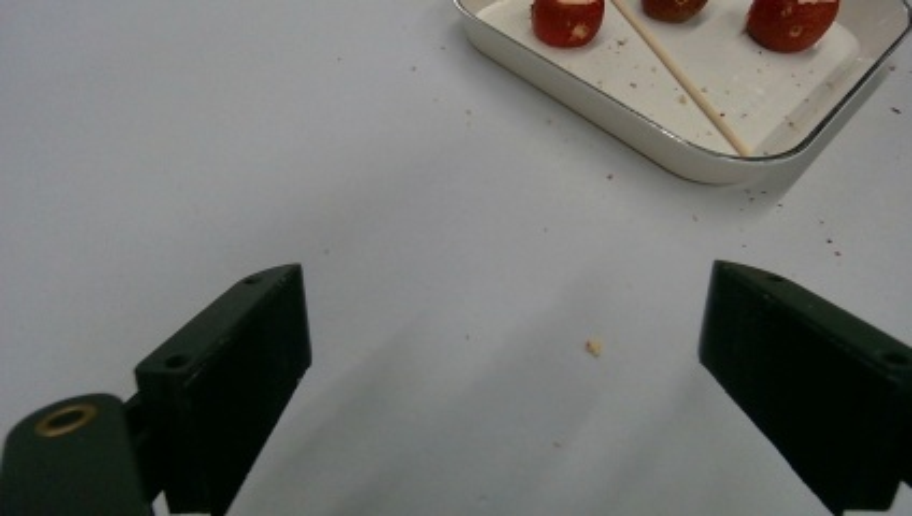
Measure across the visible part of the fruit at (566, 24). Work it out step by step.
Physical span: about 2.8 cm
Edge pixels: (532, 24), (601, 24)
Span in the image = 601 - 532 = 69 px
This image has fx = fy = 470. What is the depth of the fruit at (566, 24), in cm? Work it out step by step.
Depth = focal length * physical span / span in the image = 470 * 2.8 / 69 = 19.1 cm
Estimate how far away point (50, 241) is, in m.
0.14
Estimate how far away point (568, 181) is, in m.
0.16
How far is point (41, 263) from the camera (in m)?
0.14
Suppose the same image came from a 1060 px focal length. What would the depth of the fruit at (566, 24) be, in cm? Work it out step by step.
Depth = focal length * physical span / span in the image = 1060 * 2.8 / 69 = 43.0 cm
